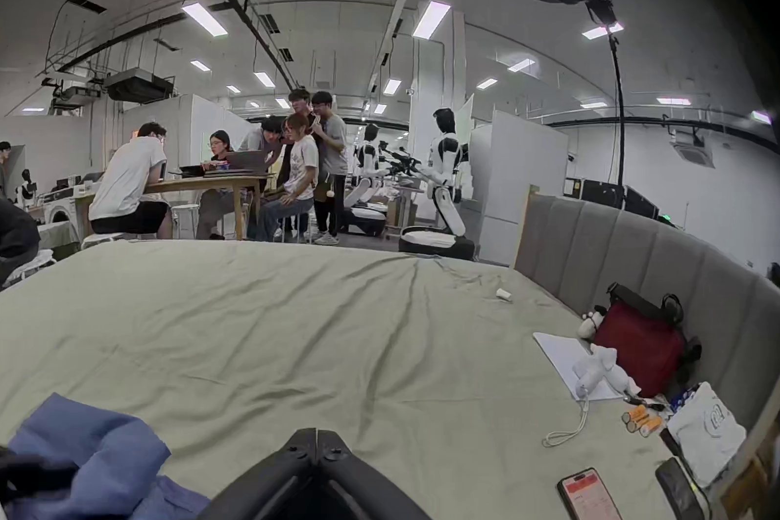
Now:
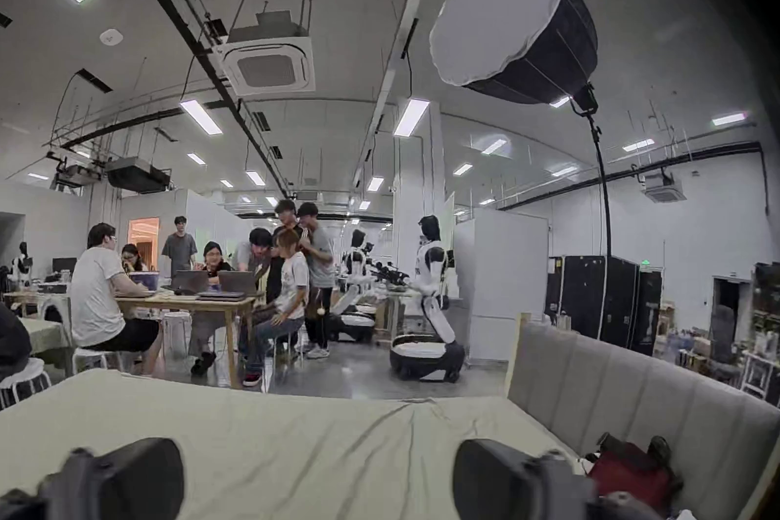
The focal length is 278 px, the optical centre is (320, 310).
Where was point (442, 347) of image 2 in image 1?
[451, 238]
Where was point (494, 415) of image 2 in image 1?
[499, 276]
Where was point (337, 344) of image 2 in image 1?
[347, 236]
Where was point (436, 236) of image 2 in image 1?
[451, 129]
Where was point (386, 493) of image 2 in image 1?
[386, 305]
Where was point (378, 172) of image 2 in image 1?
[395, 75]
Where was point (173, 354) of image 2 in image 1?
hidden
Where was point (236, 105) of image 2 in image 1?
[243, 6]
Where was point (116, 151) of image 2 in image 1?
[115, 67]
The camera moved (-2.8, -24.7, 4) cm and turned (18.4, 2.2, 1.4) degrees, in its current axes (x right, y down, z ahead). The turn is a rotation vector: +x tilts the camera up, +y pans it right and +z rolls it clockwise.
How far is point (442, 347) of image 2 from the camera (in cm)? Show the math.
In image 1: (451, 238)
Lens distortion: too large to triangulate
Depth ≈ 241.6 cm
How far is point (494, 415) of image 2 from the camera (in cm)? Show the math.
In image 1: (499, 276)
Lens distortion: too large to triangulate
Depth ≈ 88.4 cm
